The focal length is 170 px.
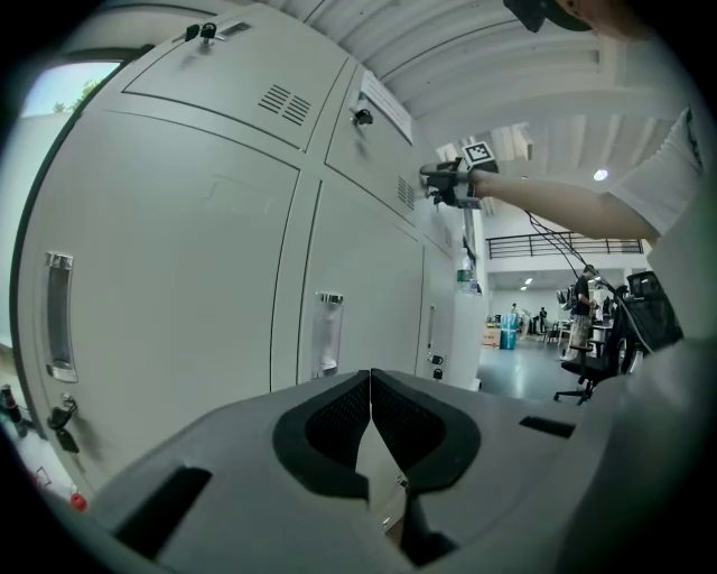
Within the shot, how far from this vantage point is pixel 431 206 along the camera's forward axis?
1.498 feet

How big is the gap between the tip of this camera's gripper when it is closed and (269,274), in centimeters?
13.0

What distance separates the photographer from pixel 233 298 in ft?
0.44

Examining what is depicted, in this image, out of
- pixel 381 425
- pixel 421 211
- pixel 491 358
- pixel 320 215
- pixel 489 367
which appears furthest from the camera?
pixel 491 358

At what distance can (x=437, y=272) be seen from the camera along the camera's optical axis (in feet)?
1.51

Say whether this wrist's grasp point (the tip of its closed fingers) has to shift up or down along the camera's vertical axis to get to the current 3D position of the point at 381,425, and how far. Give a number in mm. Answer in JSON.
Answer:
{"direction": "down", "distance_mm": 32}

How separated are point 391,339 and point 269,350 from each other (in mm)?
208

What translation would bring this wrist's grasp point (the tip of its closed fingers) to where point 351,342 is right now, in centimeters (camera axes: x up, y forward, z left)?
(-2.4, 12.2, 2.4)

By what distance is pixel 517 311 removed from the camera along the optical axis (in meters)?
3.87

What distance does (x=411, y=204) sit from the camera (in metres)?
0.37

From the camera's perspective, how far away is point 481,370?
7.018 feet

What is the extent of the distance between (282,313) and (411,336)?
0.905 feet

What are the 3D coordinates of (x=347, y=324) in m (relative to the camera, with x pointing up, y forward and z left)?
(-0.051, 0.228, 0.020)

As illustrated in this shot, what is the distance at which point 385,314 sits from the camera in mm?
287

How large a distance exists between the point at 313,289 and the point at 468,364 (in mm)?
771

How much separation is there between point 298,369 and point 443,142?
1866 mm

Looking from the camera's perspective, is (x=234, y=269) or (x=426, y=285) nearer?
(x=234, y=269)

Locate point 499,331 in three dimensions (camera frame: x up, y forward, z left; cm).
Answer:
(-100.2, 319.5, -311.7)

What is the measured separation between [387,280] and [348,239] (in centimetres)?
10.2

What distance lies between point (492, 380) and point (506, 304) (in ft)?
11.54

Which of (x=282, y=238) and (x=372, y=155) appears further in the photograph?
(x=372, y=155)

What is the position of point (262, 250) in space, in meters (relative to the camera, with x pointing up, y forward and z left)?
(0.037, 0.152, 0.099)

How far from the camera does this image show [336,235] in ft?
0.71

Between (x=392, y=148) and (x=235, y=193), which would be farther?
(x=392, y=148)

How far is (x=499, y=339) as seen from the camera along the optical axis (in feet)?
10.36

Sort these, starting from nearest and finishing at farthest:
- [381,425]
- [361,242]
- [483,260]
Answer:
[381,425] < [361,242] < [483,260]

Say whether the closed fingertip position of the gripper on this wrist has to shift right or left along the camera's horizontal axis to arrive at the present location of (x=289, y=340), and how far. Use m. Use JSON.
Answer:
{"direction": "left", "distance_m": 0.086}
